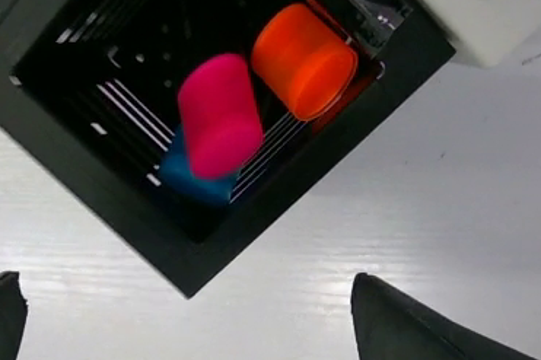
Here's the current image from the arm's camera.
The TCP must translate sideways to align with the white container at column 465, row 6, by 7.2 cm right.
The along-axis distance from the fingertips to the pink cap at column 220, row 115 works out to 4.8 cm.
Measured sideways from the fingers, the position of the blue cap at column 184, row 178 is 0.2 cm left.
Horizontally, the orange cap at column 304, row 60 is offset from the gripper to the right.
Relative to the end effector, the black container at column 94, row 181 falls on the left.
